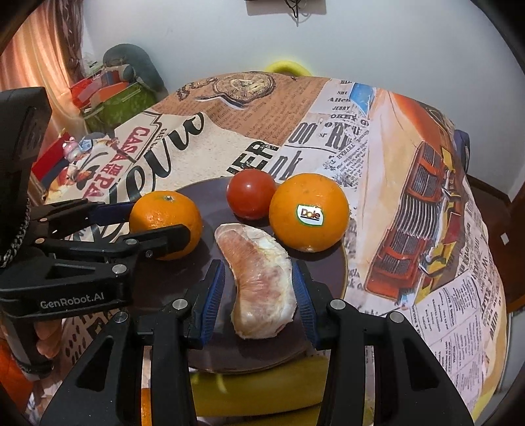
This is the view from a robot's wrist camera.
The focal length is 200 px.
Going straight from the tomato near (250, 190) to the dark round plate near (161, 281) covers 11 cm.
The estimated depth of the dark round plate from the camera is 15 cm.
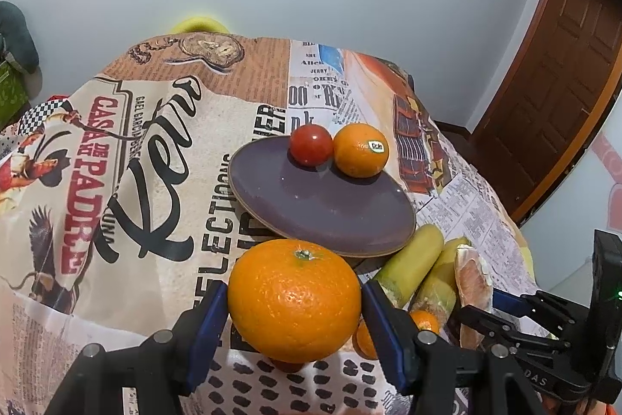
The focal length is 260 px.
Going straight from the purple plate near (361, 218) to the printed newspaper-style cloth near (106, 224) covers 23 cm.
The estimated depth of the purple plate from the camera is 25 cm.
